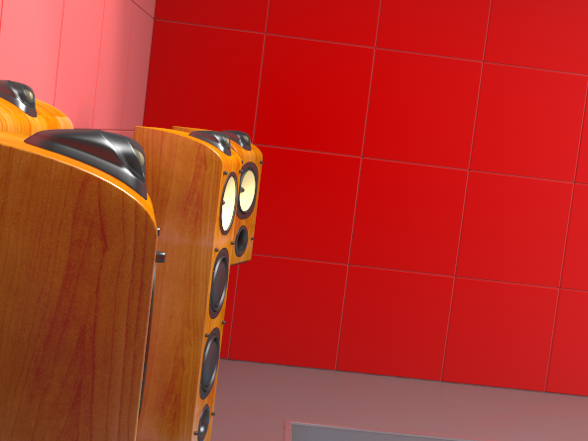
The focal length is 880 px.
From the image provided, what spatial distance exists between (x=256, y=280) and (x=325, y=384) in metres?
0.57

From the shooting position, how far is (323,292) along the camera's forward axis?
13.3 ft

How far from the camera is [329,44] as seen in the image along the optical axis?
3.95 meters

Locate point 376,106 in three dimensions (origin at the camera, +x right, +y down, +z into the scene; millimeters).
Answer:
(375, -520, 3984)

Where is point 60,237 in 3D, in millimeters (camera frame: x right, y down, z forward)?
(-184, 13, 710)

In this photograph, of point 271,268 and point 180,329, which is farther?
point 271,268

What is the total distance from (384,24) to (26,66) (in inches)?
83.1

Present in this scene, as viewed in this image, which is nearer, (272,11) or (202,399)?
(202,399)

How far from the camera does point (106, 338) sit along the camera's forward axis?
73cm

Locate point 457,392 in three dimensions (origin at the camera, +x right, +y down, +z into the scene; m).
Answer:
(0.74, 0.78, 3.95)

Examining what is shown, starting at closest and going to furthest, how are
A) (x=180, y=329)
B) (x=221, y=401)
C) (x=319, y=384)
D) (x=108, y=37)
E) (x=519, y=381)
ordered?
(x=180, y=329) → (x=108, y=37) → (x=221, y=401) → (x=319, y=384) → (x=519, y=381)

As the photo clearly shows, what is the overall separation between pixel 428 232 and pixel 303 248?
1.91ft

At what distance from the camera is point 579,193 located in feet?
13.2

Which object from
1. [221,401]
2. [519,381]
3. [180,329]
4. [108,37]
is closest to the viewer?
[180,329]

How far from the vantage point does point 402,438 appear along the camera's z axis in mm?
3313

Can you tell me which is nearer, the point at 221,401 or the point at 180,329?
the point at 180,329

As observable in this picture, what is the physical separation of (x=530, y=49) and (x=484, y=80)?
259mm

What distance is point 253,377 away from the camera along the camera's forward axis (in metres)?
3.85

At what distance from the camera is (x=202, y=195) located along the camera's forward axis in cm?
216

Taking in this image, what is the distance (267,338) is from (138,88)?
4.16ft

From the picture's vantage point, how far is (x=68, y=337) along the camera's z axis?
72 cm

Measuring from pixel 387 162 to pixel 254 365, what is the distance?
43.7 inches

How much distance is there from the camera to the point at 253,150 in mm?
2810
